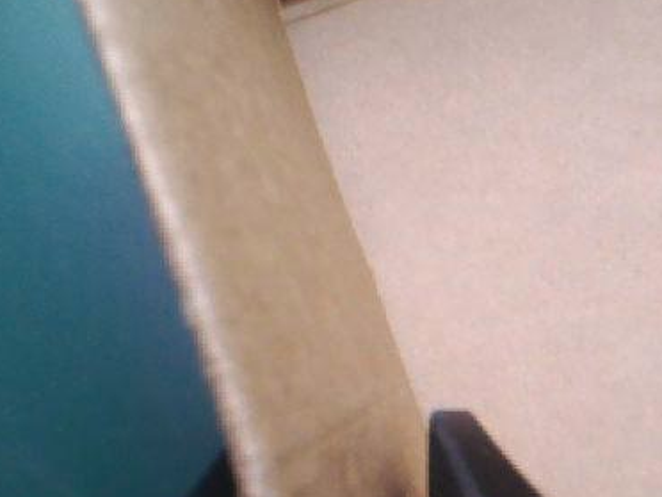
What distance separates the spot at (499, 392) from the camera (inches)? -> 6.1 inches
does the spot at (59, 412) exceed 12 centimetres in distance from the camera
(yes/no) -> yes
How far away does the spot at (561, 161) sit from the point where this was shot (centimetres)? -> 16.3 centimetres
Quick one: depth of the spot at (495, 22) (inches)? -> 6.7 inches
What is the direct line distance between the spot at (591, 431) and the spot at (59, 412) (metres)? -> 0.104 metres
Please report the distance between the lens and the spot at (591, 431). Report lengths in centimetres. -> 15.2 centimetres
